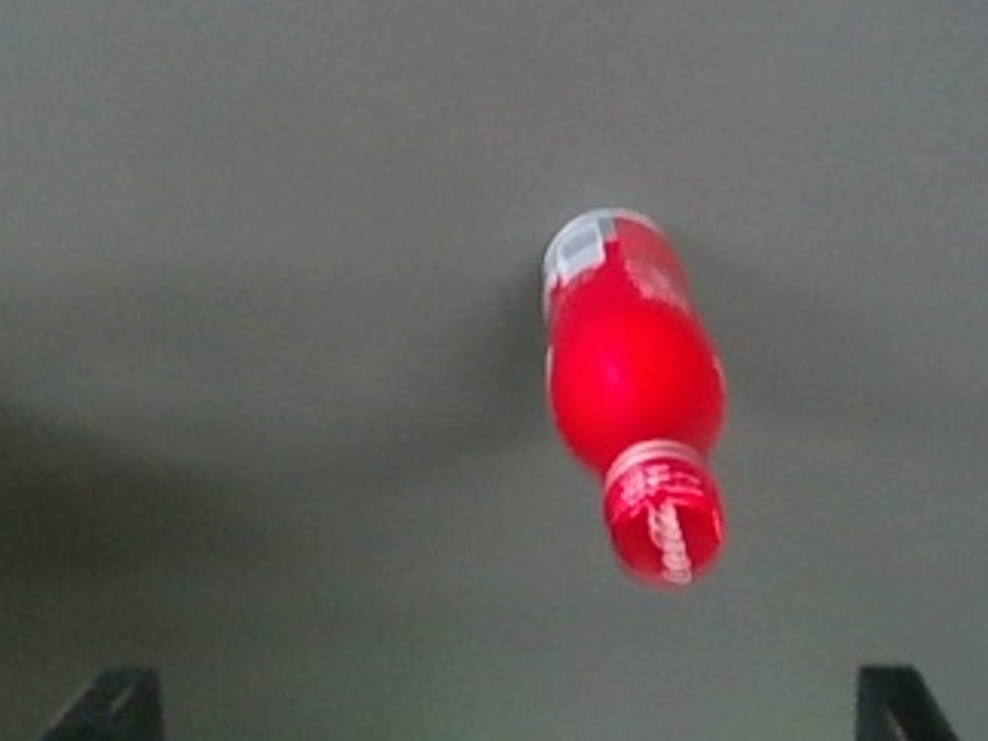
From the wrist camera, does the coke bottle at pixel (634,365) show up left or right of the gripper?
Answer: right
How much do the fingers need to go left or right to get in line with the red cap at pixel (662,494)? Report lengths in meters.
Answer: right: 0.031m
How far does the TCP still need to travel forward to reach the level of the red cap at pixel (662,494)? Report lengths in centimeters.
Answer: 13.2cm
